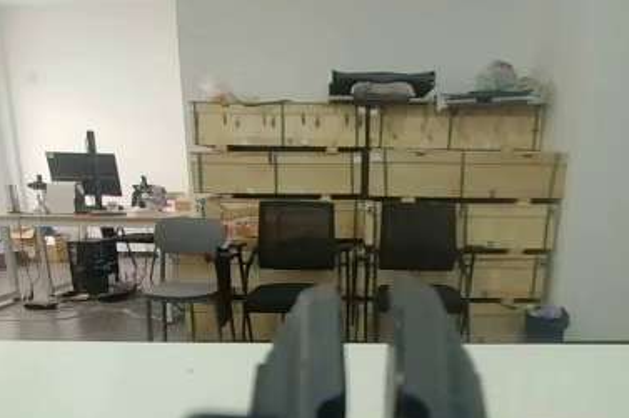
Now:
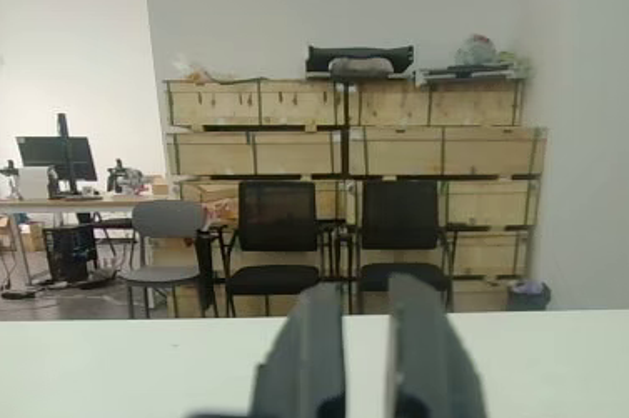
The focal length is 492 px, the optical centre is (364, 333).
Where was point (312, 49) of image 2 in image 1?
[336, 73]
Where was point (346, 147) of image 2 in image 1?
[366, 168]
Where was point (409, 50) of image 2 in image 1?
[431, 75]
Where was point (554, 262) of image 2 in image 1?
[572, 285]
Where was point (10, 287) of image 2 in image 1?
[33, 297]
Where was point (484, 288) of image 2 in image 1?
[501, 312]
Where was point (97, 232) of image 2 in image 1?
[120, 246]
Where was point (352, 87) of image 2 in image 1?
[374, 110]
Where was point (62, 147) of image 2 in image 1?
[90, 163]
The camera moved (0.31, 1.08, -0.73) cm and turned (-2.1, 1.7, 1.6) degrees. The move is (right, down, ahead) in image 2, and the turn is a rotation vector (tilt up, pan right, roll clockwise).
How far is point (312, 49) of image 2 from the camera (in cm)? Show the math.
Match in image 1: (336, 73)
Lens distortion: small
Corrected for the turn = (336, 73) rotated by (2.1, -1.7, -1.6) degrees = (313, 50)
Shift in x = 313 - 312 = 1 px, too small to triangulate
Depth ≈ 263.3 cm
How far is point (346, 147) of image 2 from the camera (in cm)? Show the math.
Match in image 1: (366, 168)
Lens distortion: small
Corrected for the turn = (366, 168) rotated by (2.1, -1.7, -1.6) degrees = (346, 148)
Shift in y = 148 - 147 = 1 px, too small to triangulate
Depth ≈ 280.7 cm
